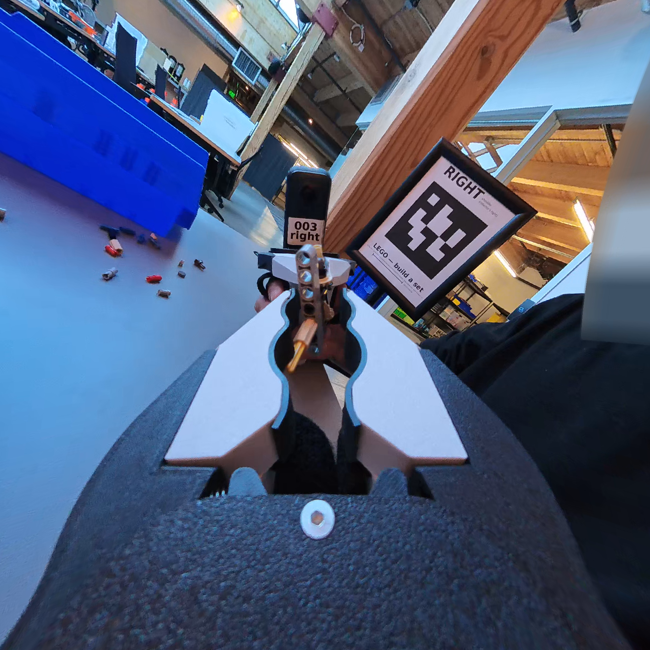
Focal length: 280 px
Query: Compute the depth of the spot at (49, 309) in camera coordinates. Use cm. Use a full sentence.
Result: The camera is separated from the spot at (49, 309) by 17.3 cm.
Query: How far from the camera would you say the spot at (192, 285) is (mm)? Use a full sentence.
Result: Along the camera's viewing axis, the spot at (192, 285) is 309 mm out.
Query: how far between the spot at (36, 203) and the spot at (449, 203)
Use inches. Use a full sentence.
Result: The estimated distance from the spot at (449, 203) to the spot at (36, 203) is 25.5 in.
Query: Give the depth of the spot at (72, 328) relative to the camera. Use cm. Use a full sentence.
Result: In camera coordinates, the spot at (72, 328) has a depth of 17.3 cm.
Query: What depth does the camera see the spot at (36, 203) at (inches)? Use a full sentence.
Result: The camera is separated from the spot at (36, 203) by 9.7 in.
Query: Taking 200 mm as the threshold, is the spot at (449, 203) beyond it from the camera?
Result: yes
